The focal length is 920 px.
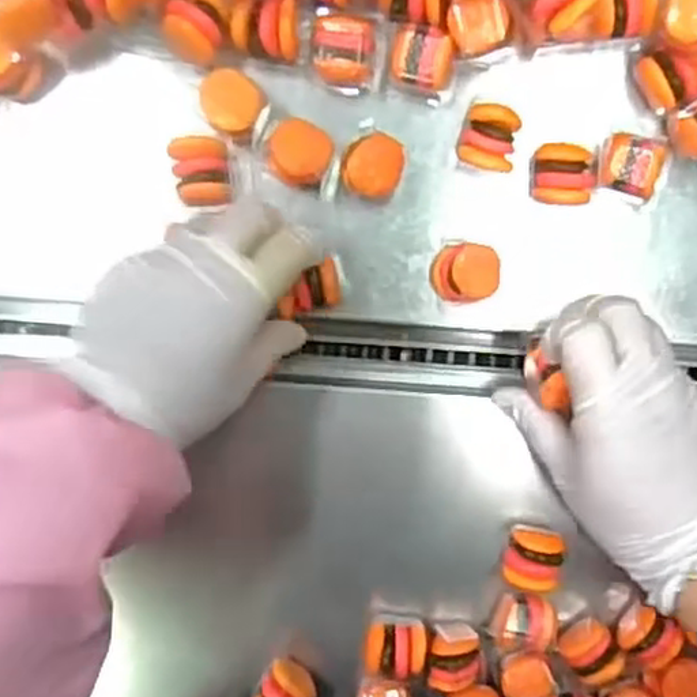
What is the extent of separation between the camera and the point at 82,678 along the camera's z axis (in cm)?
38.7

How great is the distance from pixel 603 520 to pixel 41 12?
1.141 ft

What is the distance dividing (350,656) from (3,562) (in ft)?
0.779

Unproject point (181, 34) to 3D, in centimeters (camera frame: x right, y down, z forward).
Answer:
(-7.7, -14.6, 45.9)

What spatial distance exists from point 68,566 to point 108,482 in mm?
34

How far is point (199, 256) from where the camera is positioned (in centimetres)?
40.9

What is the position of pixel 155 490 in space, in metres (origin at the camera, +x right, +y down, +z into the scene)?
(-0.077, 0.060, 0.378)

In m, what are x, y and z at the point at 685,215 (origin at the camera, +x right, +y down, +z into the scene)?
(0.184, -0.070, 0.492)

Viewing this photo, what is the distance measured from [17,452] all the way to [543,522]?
28.7 centimetres

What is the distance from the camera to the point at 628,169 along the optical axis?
462 millimetres

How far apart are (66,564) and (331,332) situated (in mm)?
202

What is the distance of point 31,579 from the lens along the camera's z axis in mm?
336

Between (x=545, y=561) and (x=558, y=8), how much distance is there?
0.903 ft

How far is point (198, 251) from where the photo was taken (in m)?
0.410

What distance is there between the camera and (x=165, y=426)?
396mm

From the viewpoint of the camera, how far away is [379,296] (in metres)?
0.498

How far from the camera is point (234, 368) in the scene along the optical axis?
41.1cm

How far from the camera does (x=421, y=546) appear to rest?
50.4 centimetres
